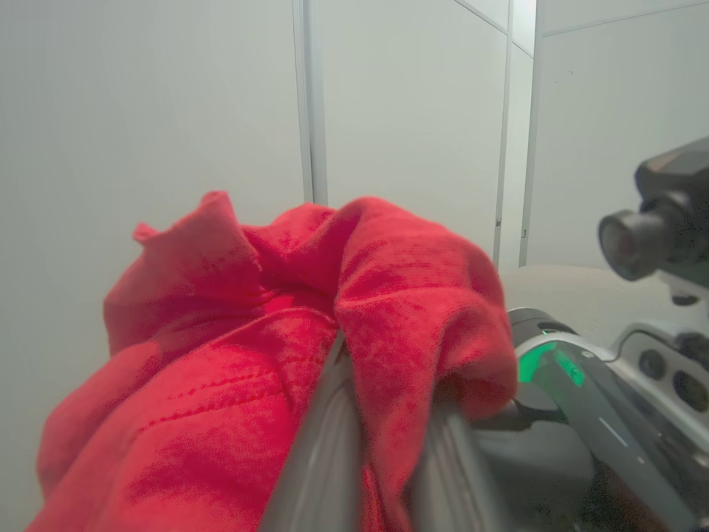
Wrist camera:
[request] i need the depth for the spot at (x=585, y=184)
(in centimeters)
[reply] 105.4 centimeters.
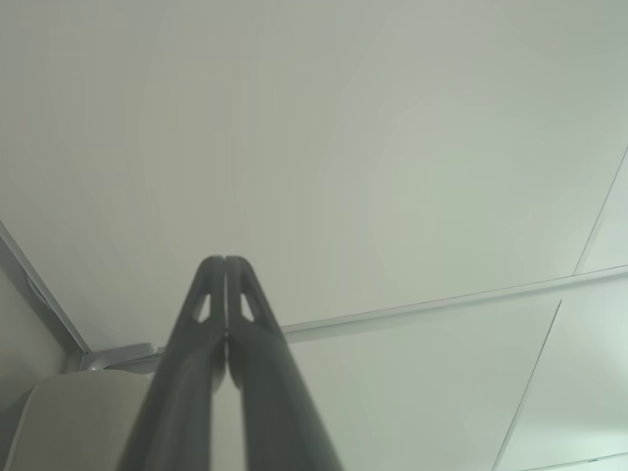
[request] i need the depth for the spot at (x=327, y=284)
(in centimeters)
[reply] 85.4 centimeters.
